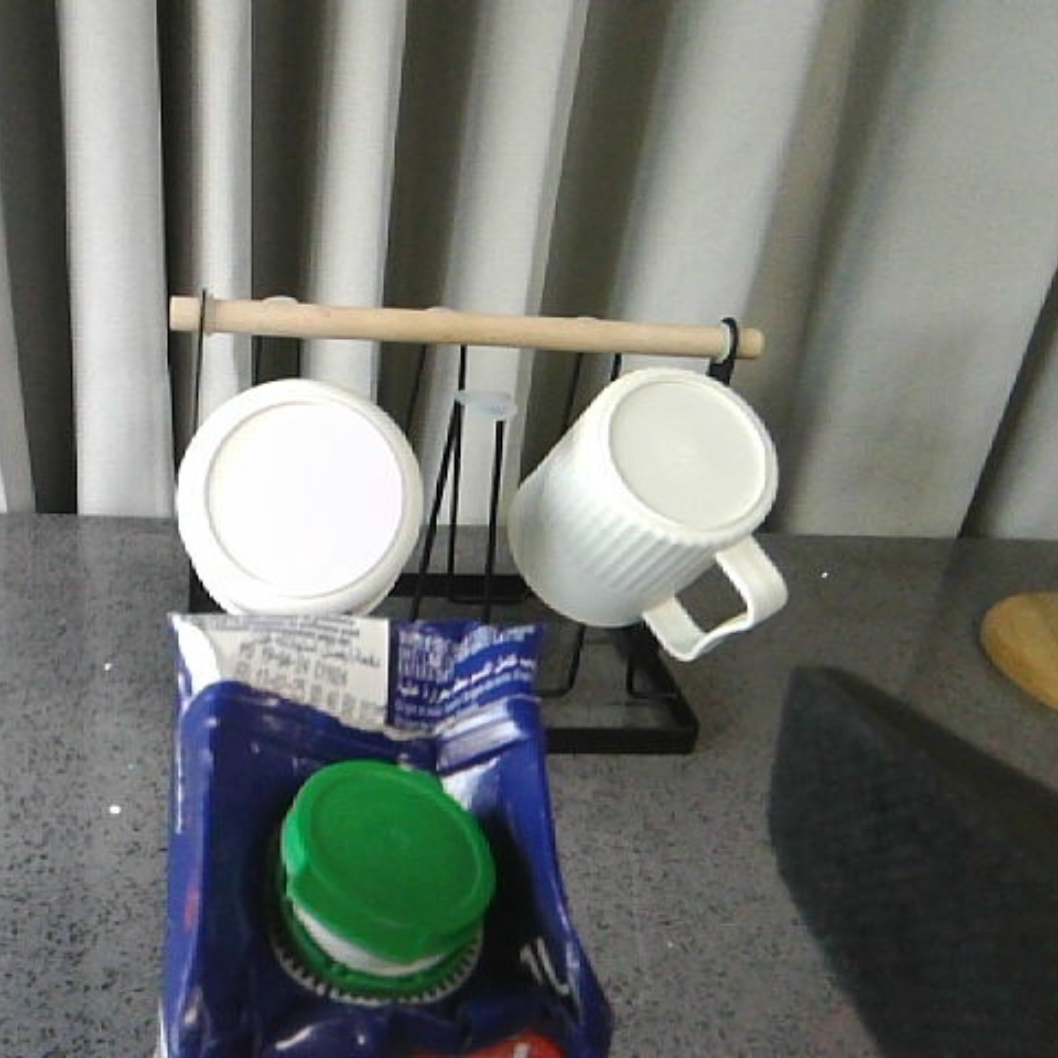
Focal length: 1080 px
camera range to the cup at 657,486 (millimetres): 393
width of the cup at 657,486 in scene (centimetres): 9.8
